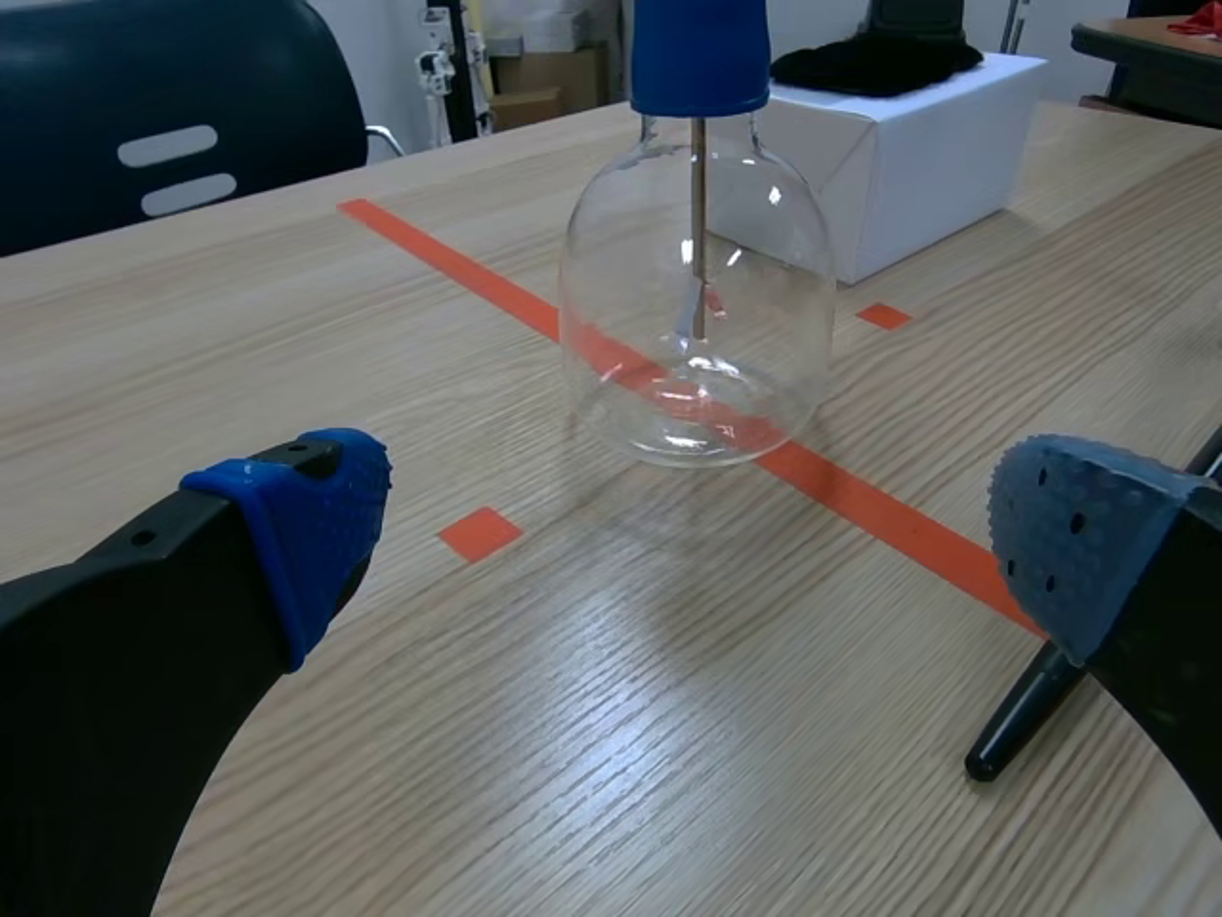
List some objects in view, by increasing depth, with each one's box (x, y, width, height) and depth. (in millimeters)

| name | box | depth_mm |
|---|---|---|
| black pen | [964, 428, 258, 353] | 180 |
| clear glass bottle | [559, 113, 277, 353] | 217 |
| white box | [710, 53, 336, 230] | 350 |
| black fuzzy cloth | [771, 32, 212, 65] | 374 |
| black chair | [0, 0, 369, 256] | 807 |
| cardboard box | [491, 86, 72, 46] | 2282 |
| white box | [523, 10, 67, 43] | 2379 |
| cardboard box | [493, 46, 116, 69] | 2447 |

